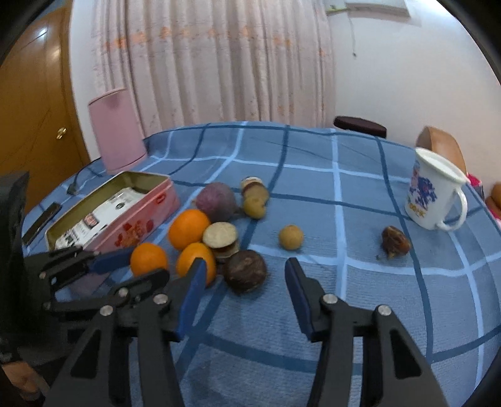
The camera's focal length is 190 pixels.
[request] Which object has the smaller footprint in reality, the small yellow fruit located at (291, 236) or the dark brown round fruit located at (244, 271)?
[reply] the small yellow fruit
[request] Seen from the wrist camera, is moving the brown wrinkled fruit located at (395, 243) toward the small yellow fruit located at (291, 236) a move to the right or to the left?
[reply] left
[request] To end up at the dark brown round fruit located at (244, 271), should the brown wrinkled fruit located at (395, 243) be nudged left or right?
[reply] left
